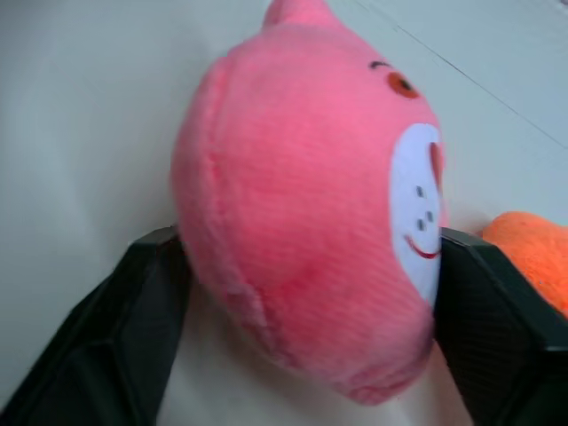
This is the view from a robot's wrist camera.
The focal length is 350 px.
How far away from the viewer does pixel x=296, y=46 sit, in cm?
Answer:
7.0
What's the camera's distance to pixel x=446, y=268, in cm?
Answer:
7.9
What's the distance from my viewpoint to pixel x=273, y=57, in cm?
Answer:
6.7
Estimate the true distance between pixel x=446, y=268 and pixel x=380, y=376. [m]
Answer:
0.029
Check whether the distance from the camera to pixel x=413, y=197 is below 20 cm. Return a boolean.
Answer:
true
